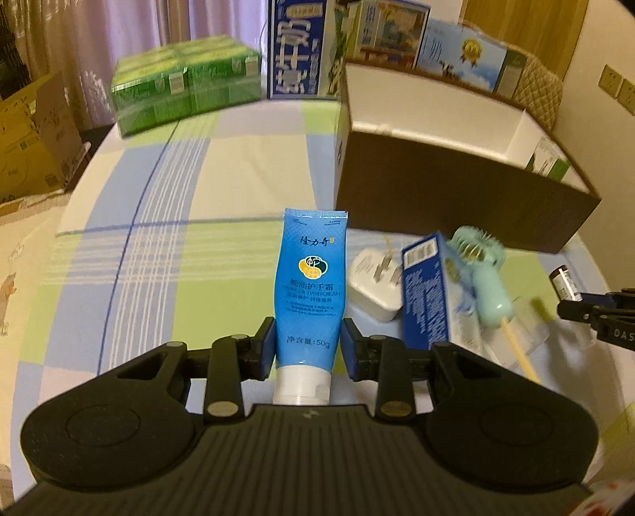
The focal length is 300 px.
What is the distance between the camera and the surface at (136, 111)? Answer: I'd say 37.9 centimeters.
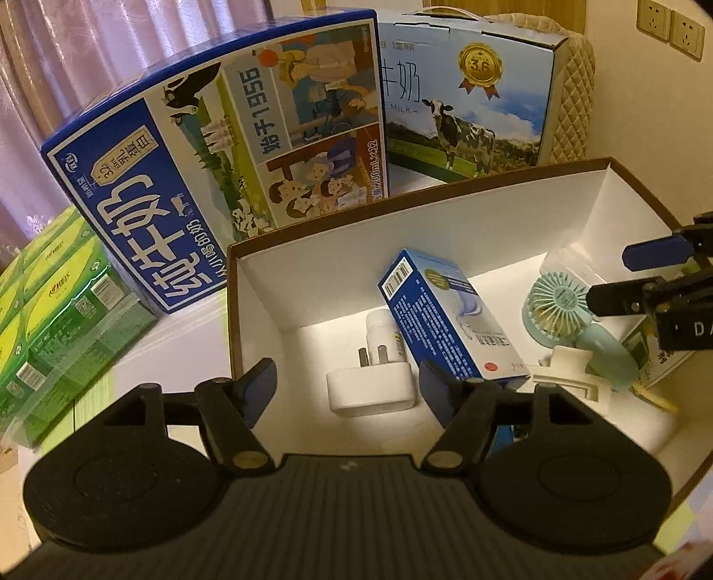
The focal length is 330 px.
What is the distance between the camera and the surface at (236, 375)? Answer: I'd say 15.4 centimeters.
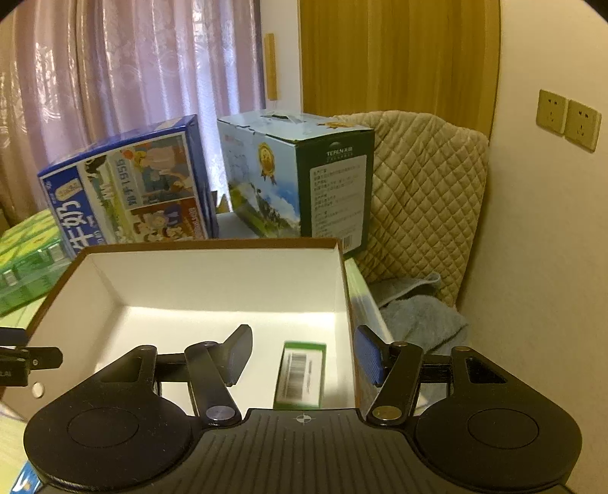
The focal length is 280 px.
What is the distance between the camera and the surface at (328, 120)? Answer: I'd say 37.3 centimeters.
